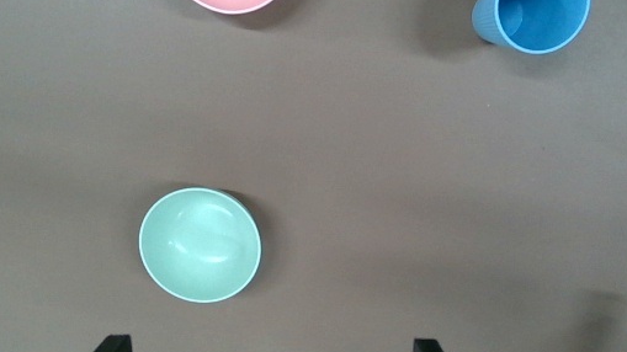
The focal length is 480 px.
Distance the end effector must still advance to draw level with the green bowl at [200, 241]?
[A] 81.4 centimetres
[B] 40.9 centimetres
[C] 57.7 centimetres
[B] 40.9 centimetres
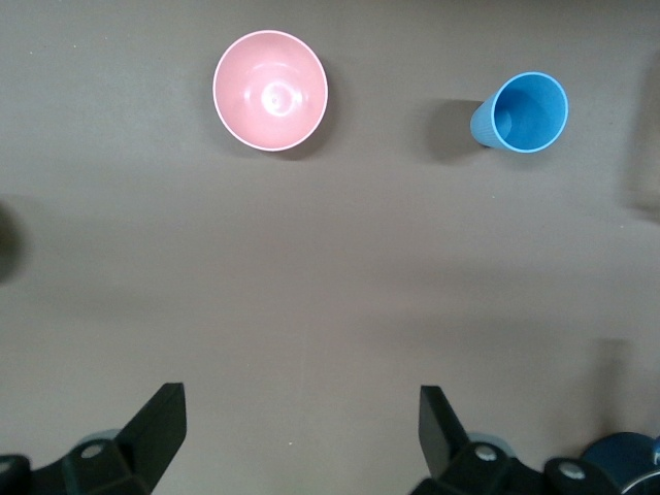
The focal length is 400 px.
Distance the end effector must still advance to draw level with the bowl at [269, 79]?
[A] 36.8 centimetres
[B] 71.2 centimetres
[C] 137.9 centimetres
[A] 36.8 centimetres
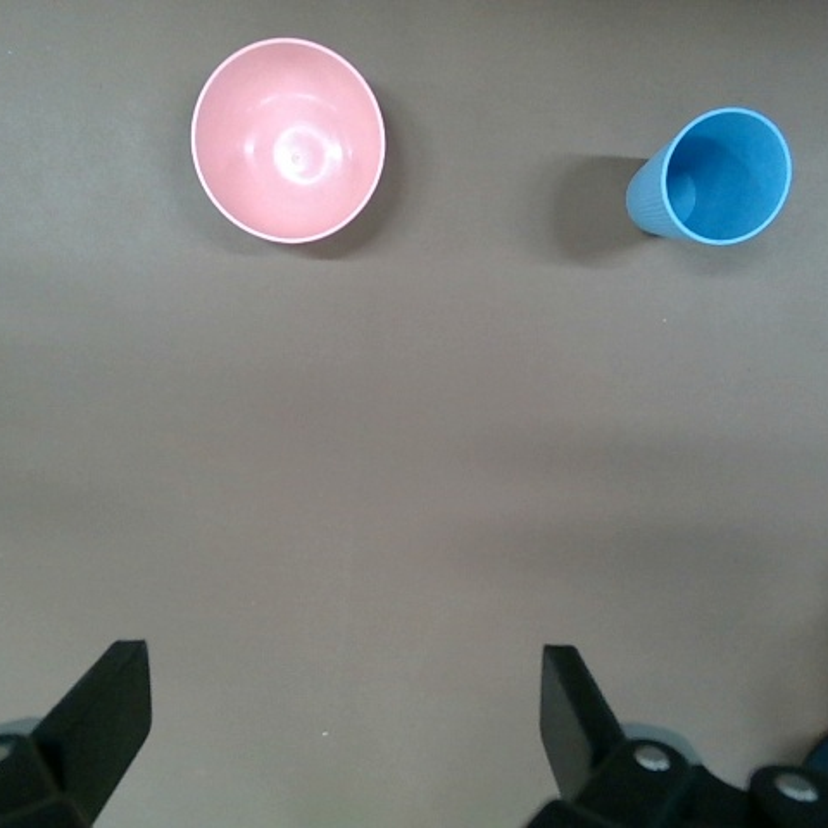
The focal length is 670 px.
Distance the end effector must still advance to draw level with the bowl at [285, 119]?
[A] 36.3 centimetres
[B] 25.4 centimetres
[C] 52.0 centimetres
[A] 36.3 centimetres
